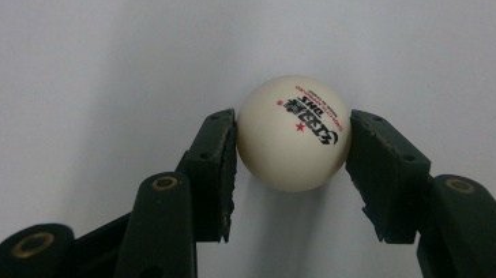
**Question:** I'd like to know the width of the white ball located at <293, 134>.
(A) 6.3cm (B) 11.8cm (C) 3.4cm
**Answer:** C

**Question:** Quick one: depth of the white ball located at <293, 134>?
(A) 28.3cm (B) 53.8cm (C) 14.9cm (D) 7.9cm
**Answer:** D

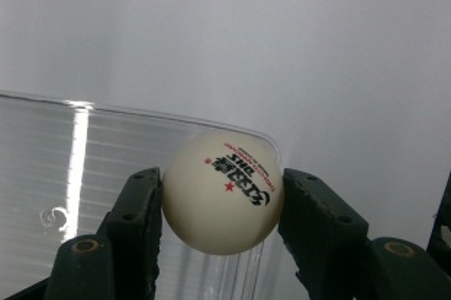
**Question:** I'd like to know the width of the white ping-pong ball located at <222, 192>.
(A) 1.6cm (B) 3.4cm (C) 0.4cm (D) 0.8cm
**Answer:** B

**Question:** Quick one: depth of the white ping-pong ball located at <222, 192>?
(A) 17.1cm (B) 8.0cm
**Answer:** B

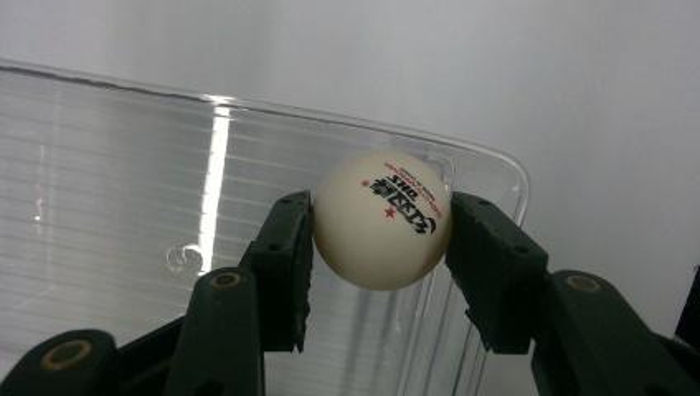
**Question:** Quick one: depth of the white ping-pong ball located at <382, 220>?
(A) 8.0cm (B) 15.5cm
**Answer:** A

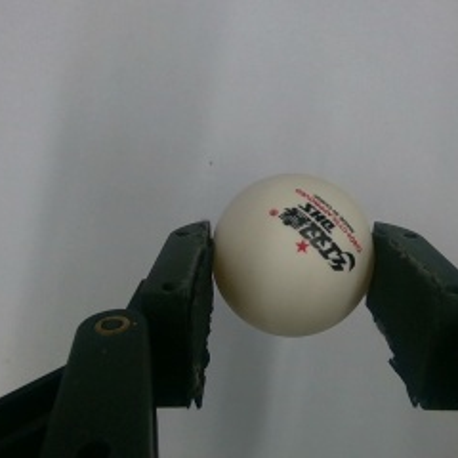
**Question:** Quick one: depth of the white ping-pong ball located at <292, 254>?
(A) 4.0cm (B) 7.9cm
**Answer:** B

